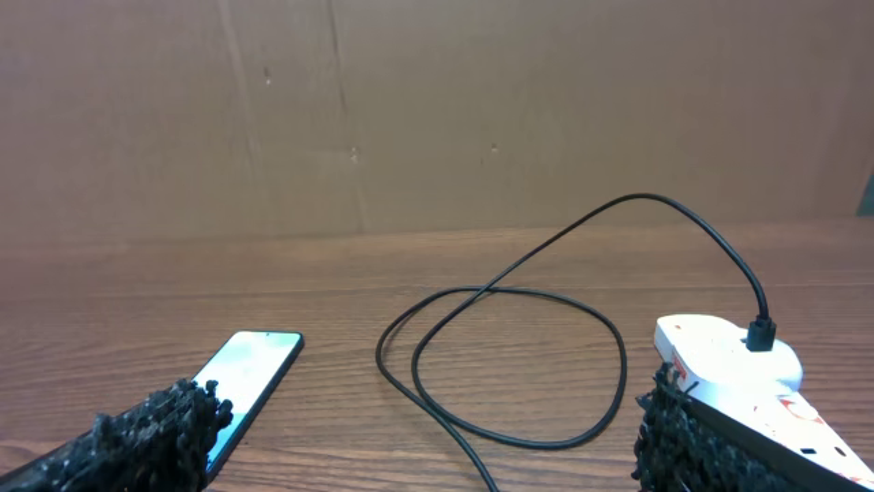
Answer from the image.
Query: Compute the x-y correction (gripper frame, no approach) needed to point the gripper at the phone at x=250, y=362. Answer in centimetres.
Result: left by 16.4 centimetres, then down by 18.9 centimetres
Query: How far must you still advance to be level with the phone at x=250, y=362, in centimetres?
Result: 24.2 centimetres
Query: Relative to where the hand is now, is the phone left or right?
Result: left
